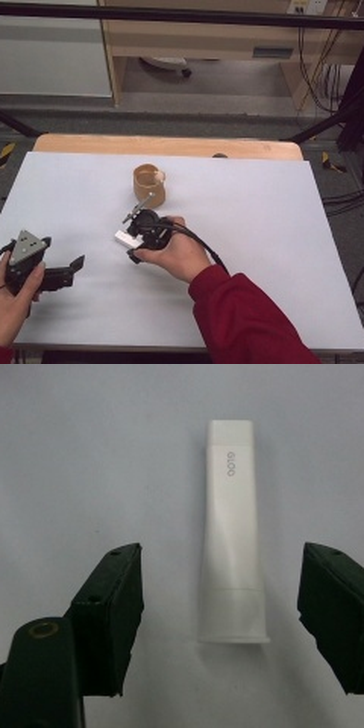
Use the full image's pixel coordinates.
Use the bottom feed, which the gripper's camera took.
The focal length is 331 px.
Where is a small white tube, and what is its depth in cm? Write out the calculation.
Location: (232, 533)
Endpoints: (234, 420), (234, 642)
Apparent span = 642 − 420 = 222 px
Real span ≈ 8.6 cm
Distance = focal length × real span / apparent span = 331 × 8.6 / 222 = 12.8 cm
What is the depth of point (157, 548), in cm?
14.3
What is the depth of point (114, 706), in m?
0.128
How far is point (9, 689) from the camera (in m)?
0.052
